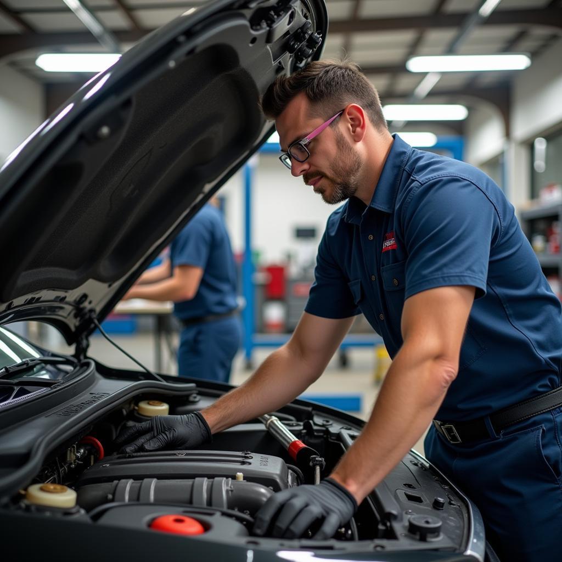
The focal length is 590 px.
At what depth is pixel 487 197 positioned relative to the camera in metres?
1.12

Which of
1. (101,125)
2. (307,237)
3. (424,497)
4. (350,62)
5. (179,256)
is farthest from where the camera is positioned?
(307,237)

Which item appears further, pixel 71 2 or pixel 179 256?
pixel 71 2

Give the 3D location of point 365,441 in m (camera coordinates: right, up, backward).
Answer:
(0.14, -0.26, -0.95)

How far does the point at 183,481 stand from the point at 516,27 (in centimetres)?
691

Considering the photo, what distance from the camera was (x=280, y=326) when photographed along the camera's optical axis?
915cm

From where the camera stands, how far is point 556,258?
532 centimetres

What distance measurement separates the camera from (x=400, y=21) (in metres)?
6.55

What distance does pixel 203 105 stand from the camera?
1.26m

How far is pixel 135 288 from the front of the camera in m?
2.99

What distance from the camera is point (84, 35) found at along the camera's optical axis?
676 centimetres

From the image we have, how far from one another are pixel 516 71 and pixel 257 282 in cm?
500

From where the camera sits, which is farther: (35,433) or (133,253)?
(133,253)

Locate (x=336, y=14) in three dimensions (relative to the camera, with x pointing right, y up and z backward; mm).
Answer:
(618, 2984, -6594)

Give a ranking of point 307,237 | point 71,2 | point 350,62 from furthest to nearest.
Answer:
1. point 307,237
2. point 71,2
3. point 350,62

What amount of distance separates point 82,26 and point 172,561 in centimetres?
725

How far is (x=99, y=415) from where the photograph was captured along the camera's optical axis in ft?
3.66

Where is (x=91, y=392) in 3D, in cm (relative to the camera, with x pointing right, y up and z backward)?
(-44, -26, -136)

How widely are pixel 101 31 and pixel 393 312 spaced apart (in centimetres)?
639

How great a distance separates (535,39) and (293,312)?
16.4 ft

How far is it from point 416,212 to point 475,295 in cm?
19

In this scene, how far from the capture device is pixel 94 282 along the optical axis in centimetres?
151

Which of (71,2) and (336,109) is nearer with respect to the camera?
(336,109)
